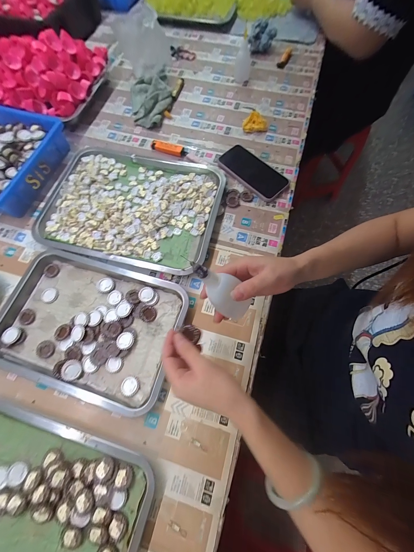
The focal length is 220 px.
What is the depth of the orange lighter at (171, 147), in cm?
50.8
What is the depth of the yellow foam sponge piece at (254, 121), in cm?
51.2
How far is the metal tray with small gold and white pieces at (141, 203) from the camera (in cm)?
45.2
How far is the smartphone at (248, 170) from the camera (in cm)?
47.3
